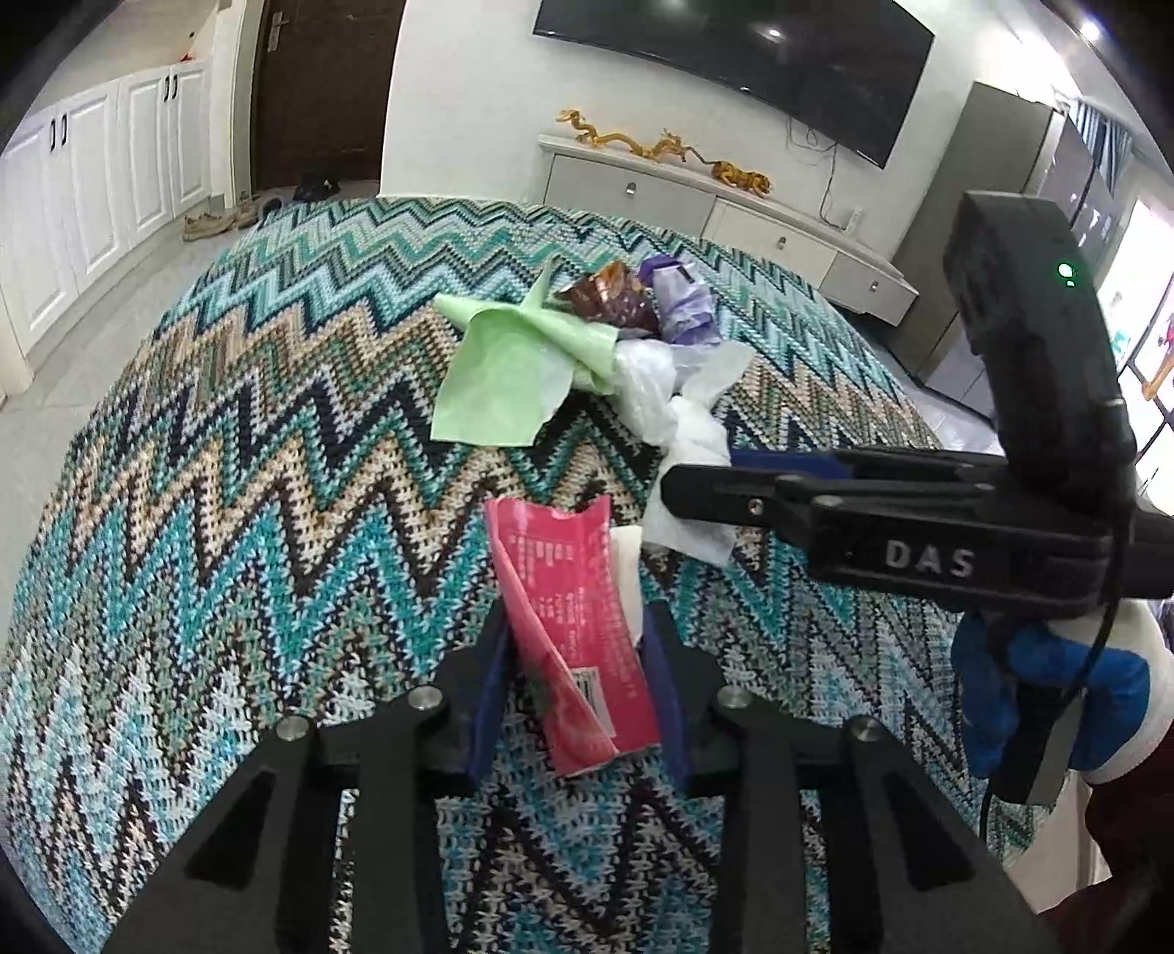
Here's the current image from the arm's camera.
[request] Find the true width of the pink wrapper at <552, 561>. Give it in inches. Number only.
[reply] 1.1
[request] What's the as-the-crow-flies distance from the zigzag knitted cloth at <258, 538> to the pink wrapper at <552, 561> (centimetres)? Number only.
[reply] 11.0
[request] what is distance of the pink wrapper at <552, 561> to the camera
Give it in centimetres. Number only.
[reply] 11.3
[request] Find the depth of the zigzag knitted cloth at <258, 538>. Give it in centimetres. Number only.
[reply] 13.1
